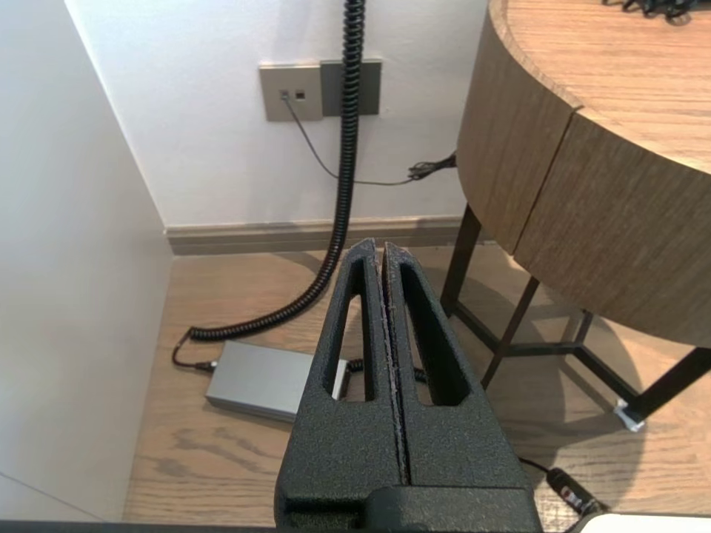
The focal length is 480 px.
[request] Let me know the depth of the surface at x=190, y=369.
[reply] 0.799 m.
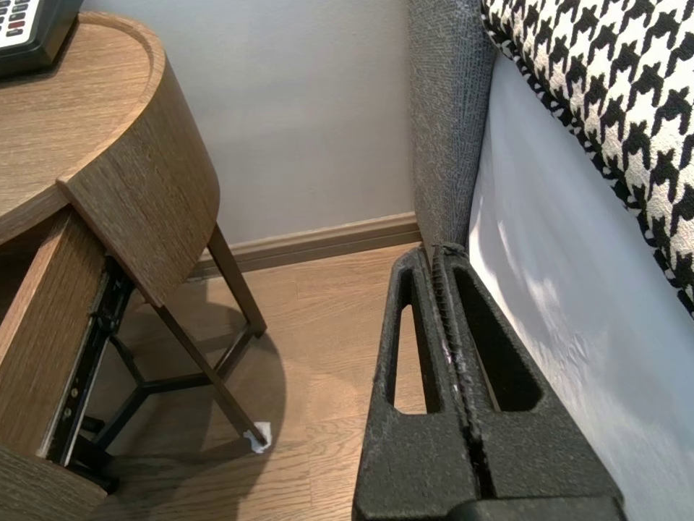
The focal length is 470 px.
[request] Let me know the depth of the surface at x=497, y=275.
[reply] 0.461 m.
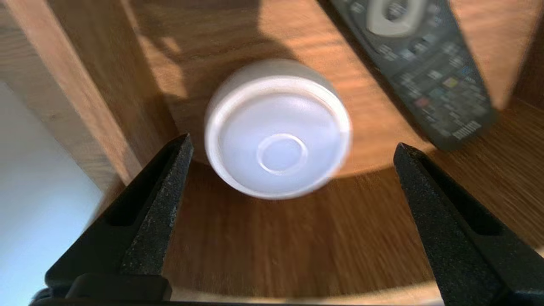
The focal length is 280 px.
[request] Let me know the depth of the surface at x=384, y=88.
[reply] 0.195 m.
